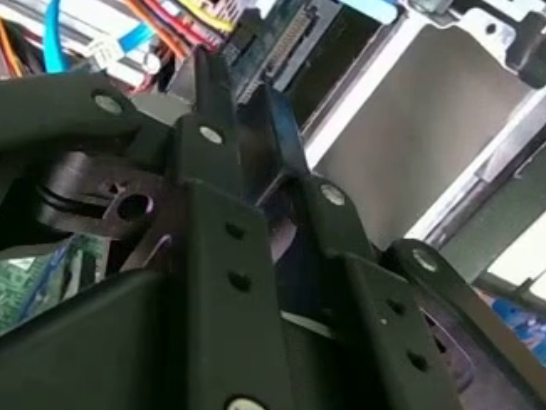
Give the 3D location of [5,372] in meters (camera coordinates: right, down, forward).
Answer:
(-0.027, 0.017, 0.066)

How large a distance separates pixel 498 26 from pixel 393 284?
0.376 feet

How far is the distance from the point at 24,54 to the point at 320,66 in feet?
0.463

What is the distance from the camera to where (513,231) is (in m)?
0.216

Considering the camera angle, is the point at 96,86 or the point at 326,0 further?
the point at 326,0

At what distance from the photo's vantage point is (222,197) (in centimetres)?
9.7

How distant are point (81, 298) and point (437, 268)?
0.072 m

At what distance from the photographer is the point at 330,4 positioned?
0.186 m

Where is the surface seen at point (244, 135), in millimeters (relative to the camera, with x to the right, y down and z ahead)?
(-7, -16, 153)

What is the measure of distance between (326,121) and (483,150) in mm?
47

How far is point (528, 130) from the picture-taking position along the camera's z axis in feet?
0.662

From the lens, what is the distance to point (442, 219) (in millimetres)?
218

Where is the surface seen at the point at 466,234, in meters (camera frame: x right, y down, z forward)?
(0.058, 0.008, 0.215)

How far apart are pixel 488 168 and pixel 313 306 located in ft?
0.387

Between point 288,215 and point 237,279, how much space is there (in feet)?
0.139

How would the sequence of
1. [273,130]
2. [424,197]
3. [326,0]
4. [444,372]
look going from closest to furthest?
[444,372], [273,130], [326,0], [424,197]

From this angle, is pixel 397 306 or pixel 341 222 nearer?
pixel 397 306

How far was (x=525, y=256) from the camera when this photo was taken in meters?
0.469

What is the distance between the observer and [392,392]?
0.275 ft

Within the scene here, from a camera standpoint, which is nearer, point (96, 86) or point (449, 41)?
point (96, 86)

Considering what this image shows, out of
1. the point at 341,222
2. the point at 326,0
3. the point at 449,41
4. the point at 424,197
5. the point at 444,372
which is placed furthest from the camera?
the point at 449,41

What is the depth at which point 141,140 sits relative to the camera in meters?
0.113

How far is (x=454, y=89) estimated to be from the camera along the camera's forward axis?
262mm
